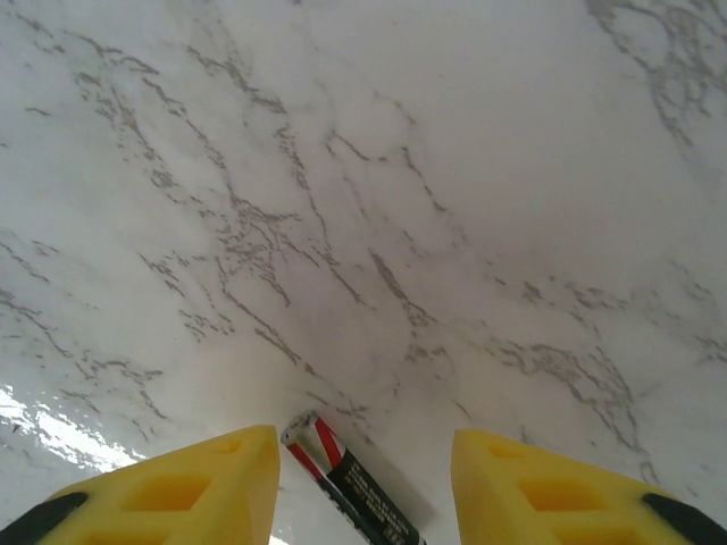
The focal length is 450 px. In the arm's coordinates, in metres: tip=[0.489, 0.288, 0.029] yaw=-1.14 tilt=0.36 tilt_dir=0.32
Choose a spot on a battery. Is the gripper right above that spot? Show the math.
Battery: pixel (311, 442)
Spot straight below the gripper: (364, 425)
Gap right in the image ≈ -0.011 m
Gap up in the image ≈ 0.000 m
Image right, in the arm's axes = (cos(yaw), sin(yaw)) = (cos(-1.14), sin(-1.14)) = (0.418, -0.909)
Image up, in the arm's axes = (-sin(yaw), cos(yaw)) = (0.909, 0.418)
Move = gap right * image right + gap up * image up = -0.011 * (0.418, -0.909) + 0.000 * (0.909, 0.418) = (-0.005, 0.010) m
Target = tip + move = (0.489, 0.288) + (-0.005, 0.010) = (0.484, 0.298) m
Length of the move = sqrt((-0.005)^2 + 0.010^2) = 0.011 m
Lined up (within 0.02 m)? 0.011 < 0.02, so yes
